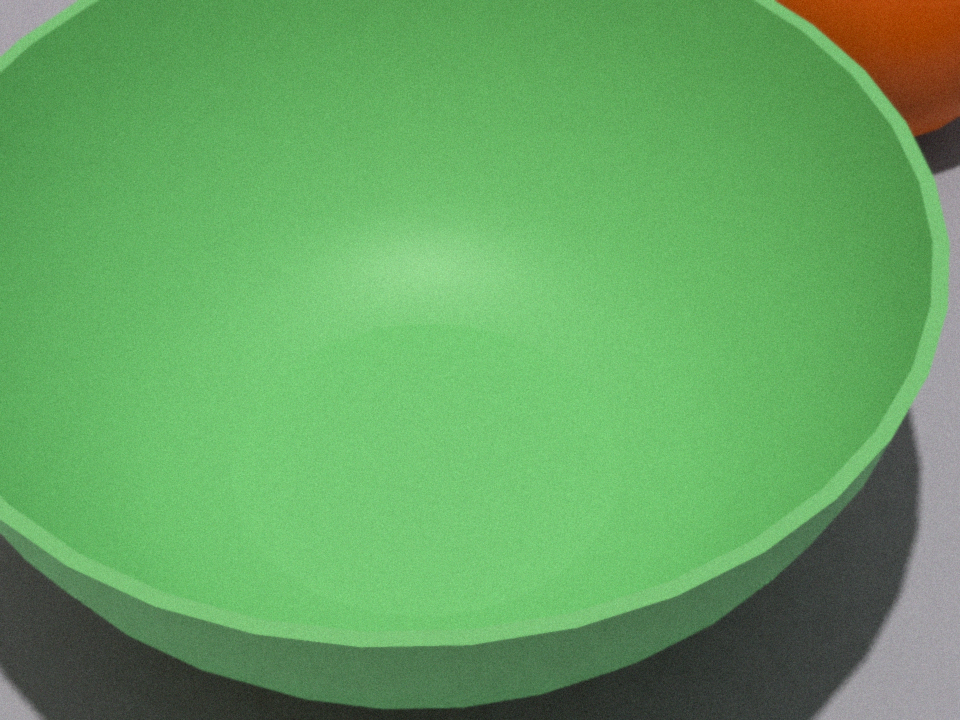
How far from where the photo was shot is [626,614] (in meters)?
0.358

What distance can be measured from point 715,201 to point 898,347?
0.245 ft

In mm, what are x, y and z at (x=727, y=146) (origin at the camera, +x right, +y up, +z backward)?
(51, 44, -477)

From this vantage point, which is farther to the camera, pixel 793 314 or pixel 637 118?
pixel 637 118

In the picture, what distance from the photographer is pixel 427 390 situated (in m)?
0.481

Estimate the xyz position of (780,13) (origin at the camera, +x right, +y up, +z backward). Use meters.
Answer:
(0.060, 0.069, -0.460)

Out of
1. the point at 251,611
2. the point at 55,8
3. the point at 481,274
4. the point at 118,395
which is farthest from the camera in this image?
the point at 55,8

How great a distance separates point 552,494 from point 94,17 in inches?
5.26

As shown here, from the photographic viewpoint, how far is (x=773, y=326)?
46.3cm

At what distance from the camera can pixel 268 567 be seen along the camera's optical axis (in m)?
0.448

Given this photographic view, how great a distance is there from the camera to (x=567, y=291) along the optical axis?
49.4 centimetres

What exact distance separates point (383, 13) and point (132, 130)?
60mm

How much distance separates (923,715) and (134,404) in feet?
0.548

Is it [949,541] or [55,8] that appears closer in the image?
[949,541]

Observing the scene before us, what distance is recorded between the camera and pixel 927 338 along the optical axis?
1.304 ft

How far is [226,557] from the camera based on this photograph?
448 millimetres

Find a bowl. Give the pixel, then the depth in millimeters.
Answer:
[446, 326], 494 millimeters

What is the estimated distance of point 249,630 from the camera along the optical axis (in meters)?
0.355
